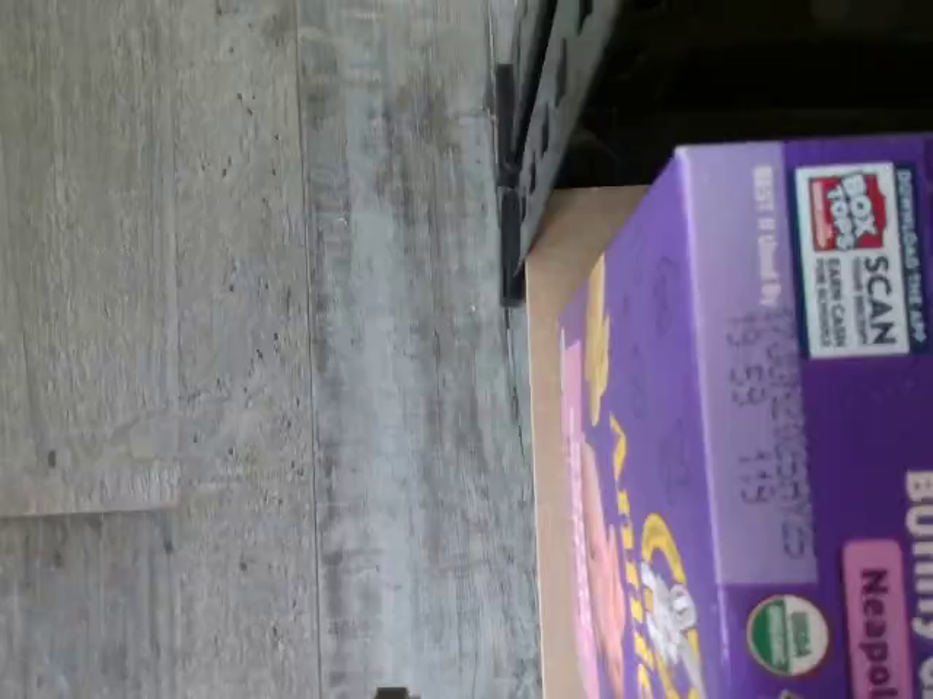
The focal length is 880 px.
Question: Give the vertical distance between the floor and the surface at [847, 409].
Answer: 27.6 centimeters

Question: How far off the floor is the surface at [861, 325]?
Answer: 27.6 centimeters

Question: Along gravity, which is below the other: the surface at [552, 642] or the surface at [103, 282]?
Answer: the surface at [103, 282]

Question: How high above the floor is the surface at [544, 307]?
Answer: 7.4 centimeters

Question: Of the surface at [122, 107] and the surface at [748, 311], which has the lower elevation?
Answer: the surface at [122, 107]

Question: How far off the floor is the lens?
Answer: 38.5 centimeters

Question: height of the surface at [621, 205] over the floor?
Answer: 7.3 centimeters

